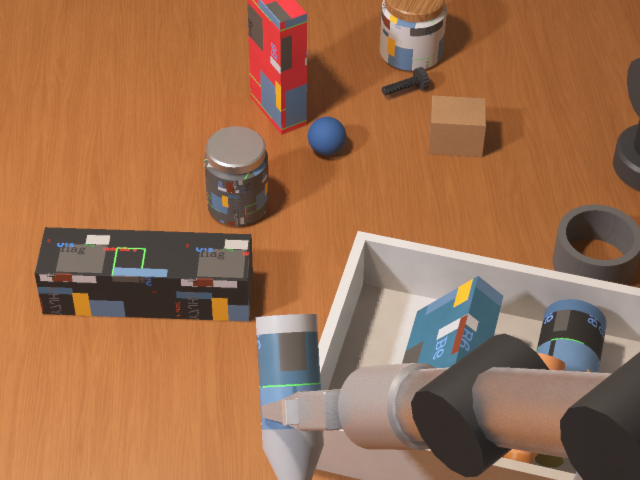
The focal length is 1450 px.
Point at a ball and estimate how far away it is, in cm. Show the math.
Pixel: (327, 136)
Edges: (327, 117), (327, 155)
Apparent span = 155 − 117 = 38 px
Physical span ≈ 4.5 cm
Distance = focal length × physical span ÷ apparent span = 1450 × 4.5 ÷ 38 = 171.7 cm
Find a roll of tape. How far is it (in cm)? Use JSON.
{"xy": [601, 229], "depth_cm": 166.2}
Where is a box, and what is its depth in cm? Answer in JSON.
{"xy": [278, 61], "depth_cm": 170.9}
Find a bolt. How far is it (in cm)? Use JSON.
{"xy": [416, 80], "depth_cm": 183.5}
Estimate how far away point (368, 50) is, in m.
1.902
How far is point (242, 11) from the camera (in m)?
1.954
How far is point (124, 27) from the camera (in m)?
1.929
